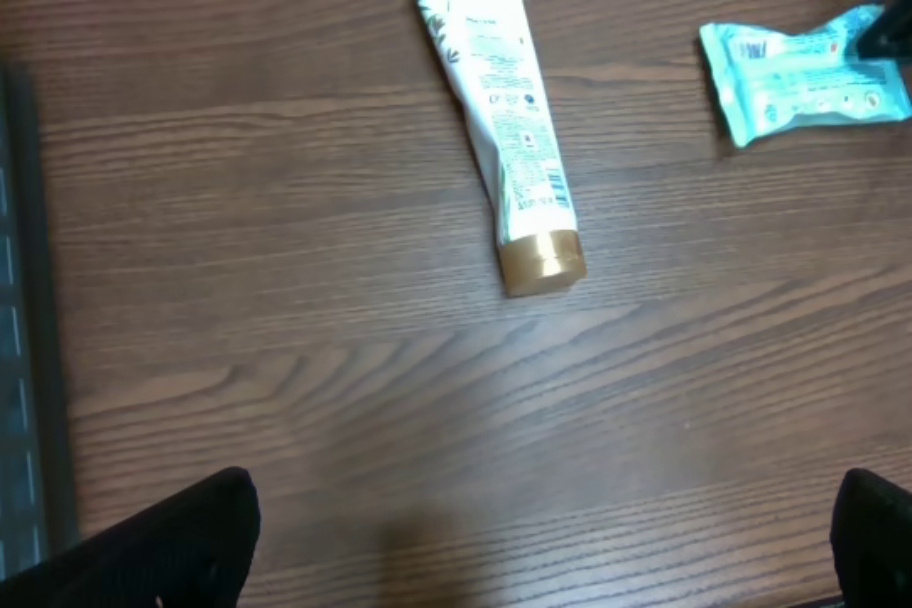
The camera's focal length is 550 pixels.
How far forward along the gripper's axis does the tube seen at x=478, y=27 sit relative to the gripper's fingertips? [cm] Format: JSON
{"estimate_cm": 30}

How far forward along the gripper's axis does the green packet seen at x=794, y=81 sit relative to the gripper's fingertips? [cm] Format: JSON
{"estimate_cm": 32}

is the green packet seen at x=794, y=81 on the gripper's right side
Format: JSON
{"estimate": true}

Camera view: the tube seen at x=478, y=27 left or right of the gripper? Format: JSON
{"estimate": "left"}

